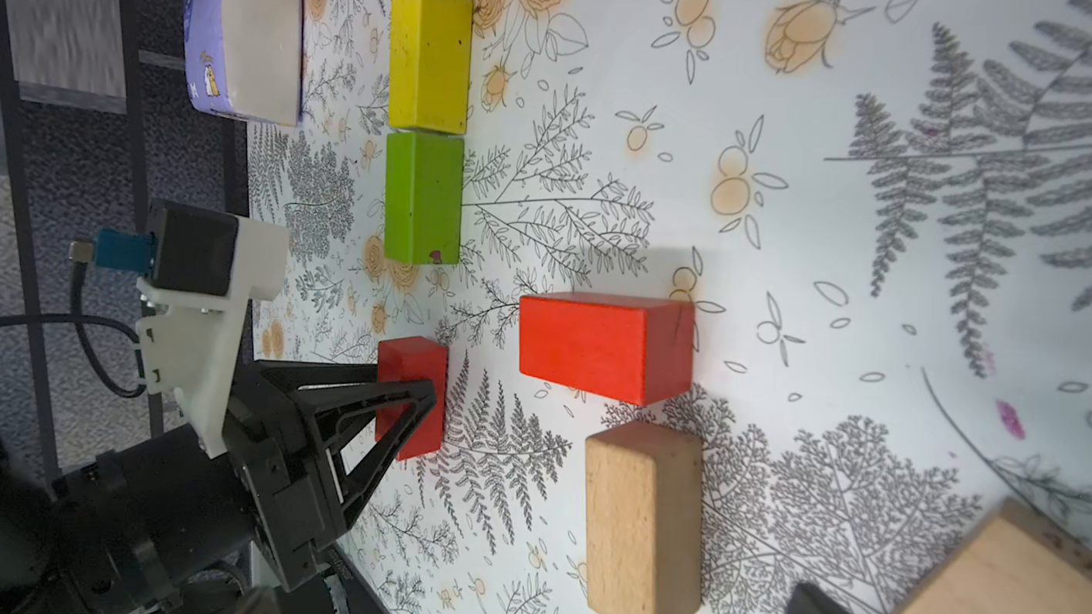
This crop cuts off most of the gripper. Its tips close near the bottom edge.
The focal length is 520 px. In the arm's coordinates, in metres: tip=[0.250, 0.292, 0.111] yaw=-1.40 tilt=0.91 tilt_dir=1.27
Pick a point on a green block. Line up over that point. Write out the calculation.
Green block: at (422, 158)
Spot straight below the gripper: (773, 472)
Offset right in the picture ≈ -0.163 m
Offset up in the picture ≈ 0.108 m
Picture right, in the arm's axes = (cos(yaw), sin(yaw)) = (cos(-1.40), sin(-1.40)) = (0.170, -0.985)
Picture up, in the arm's axes = (-sin(yaw), cos(yaw)) = (0.985, 0.170)
Move = offset right × picture right + offset up × picture up = -0.163 × (0.170, -0.985) + 0.108 × (0.985, 0.170) = (0.079, 0.179) m
Goal = tip + move = (0.250, 0.292) + (0.079, 0.179) = (0.329, 0.471) m
Distance to move = √(0.079² + 0.179²) = 0.196 m
Lined up before the move (within 0.02 m)? 0.196 ≥ 0.02, so no
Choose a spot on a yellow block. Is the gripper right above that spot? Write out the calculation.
Yellow block: at (428, 11)
Spot straight below the gripper: (773, 472)
Offset right in the picture ≈ -0.153 m
Offset up in the picture ≈ 0.168 m
Picture right, in the arm's axes = (cos(yaw), sin(yaw)) = (cos(-1.40), sin(-1.40)) = (0.170, -0.985)
Picture up, in the arm's axes = (-sin(yaw), cos(yaw)) = (0.985, 0.170)
Move = offset right × picture right + offset up × picture up = -0.153 × (0.170, -0.985) + 0.168 × (0.985, 0.170) = (0.139, 0.179) m
Goal = tip + move = (0.250, 0.292) + (0.139, 0.179) = (0.389, 0.471) m
Distance to move = √(0.139² + 0.179²) = 0.227 m
Lined up (within 0.02 m)? 0.227 ≥ 0.02, so no
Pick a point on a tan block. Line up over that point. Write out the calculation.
Tan block: at (643, 460)
Spot straight below the gripper: (773, 472)
Offset right in the picture ≈ -0.027 m
Offset up in the picture ≈ 0.003 m
Picture right, in the arm's axes = (cos(yaw), sin(yaw)) = (cos(-1.40), sin(-1.40)) = (0.170, -0.985)
Picture up, in the arm's axes = (-sin(yaw), cos(yaw)) = (0.985, 0.170)
Move = offset right × picture right + offset up × picture up = -0.027 × (0.170, -0.985) + 0.003 × (0.985, 0.170) = (-0.002, 0.027) m
Goal = tip + move = (0.250, 0.292) + (-0.002, 0.027) = (0.248, 0.319) m
Distance to move = √((-0.002)² + 0.027²) = 0.027 m
Lined up before the move (within 0.02 m)? 0.027 ≥ 0.02, so no
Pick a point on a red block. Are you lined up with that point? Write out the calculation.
Red block: at (607, 345)
Spot straight below the gripper: (773, 472)
Offset right in the picture ≈ -0.042 m
Offset up in the picture ≈ 0.036 m
Picture right, in the arm's axes = (cos(yaw), sin(yaw)) = (cos(-1.40), sin(-1.40)) = (0.170, -0.985)
Picture up, in the arm's axes = (-sin(yaw), cos(yaw)) = (0.985, 0.170)
Move = offset right × picture right + offset up × picture up = -0.042 × (0.170, -0.985) + 0.036 × (0.985, 0.170) = (0.028, 0.047) m
Goal = tip + move = (0.250, 0.292) + (0.028, 0.047) = (0.278, 0.339) m
Distance to move = √(0.028² + 0.047²) = 0.055 m
Lined up (within 0.02 m)? 0.055 ≥ 0.02, so no
